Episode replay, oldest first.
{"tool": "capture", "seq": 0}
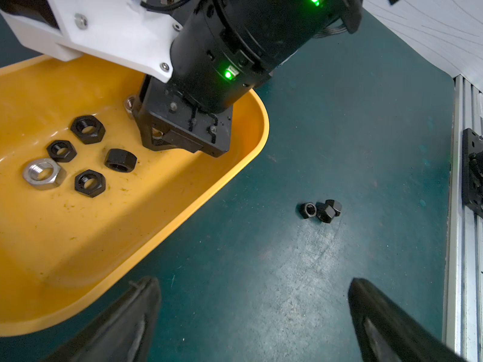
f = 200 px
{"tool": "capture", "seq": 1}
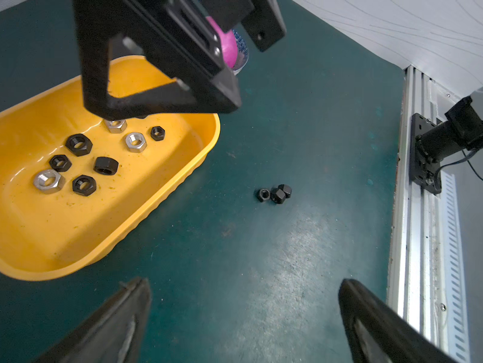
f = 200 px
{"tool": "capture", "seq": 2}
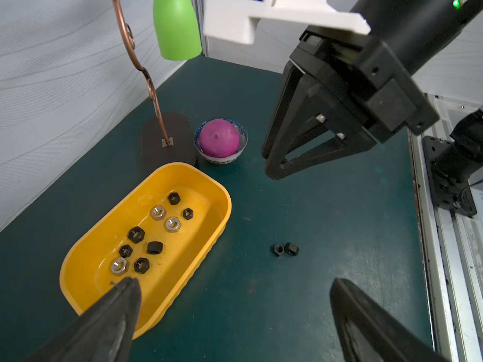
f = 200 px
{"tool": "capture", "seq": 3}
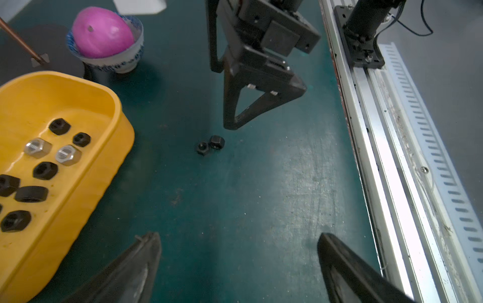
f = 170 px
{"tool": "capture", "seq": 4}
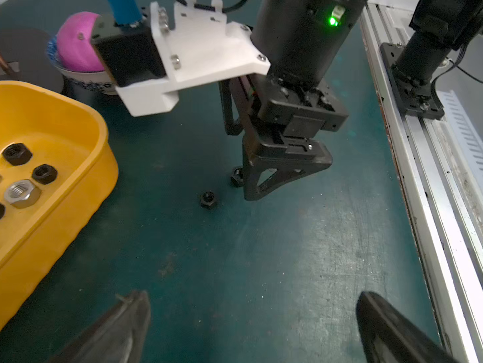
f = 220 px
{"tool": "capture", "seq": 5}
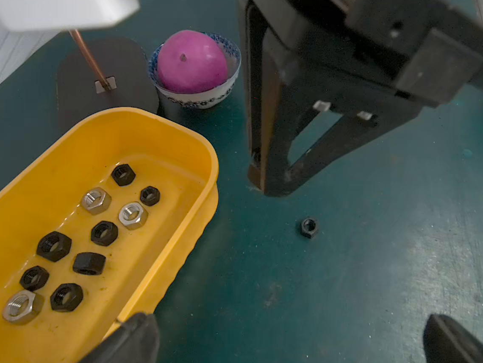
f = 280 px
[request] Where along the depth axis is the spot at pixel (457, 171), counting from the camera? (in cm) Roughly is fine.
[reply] 30 centimetres.
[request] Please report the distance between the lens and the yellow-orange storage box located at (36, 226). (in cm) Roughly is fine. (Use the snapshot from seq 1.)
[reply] 23 centimetres.
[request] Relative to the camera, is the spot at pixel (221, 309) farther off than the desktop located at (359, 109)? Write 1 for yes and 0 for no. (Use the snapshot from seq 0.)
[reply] 0
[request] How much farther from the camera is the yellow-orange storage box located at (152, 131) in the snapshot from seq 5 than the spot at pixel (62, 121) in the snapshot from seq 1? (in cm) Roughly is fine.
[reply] 8 centimetres.
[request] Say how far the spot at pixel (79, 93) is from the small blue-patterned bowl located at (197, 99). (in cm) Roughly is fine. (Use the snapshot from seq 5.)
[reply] 17 centimetres.
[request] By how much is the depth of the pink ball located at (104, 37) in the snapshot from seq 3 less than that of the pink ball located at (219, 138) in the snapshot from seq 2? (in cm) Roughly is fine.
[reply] 15 centimetres.
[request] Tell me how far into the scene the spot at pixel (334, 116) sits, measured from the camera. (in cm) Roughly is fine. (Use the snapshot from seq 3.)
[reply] 29 centimetres.
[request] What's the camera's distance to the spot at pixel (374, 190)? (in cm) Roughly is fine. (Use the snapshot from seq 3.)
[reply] 24 centimetres.
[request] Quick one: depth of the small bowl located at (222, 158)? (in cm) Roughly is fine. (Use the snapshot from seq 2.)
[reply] 40 centimetres.
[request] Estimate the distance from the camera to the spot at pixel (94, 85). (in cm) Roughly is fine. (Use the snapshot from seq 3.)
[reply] 21 centimetres.
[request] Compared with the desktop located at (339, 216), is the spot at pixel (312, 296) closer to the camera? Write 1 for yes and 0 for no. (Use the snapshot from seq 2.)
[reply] 1
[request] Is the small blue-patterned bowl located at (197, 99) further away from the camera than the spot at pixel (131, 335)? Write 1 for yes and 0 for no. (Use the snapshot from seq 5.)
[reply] 1
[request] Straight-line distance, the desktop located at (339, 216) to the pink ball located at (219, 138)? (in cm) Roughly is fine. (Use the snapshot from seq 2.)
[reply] 27 centimetres.
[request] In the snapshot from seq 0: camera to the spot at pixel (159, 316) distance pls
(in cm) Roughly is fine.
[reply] 19 centimetres.
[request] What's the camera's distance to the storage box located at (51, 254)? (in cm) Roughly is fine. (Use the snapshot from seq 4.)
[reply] 19 centimetres.
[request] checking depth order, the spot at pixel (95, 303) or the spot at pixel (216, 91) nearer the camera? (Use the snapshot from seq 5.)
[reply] The spot at pixel (95, 303).
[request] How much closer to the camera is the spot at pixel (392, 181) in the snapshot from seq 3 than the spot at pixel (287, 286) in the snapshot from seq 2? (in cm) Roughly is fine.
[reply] 8 centimetres.
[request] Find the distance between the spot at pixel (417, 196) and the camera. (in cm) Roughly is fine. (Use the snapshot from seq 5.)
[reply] 29 centimetres.
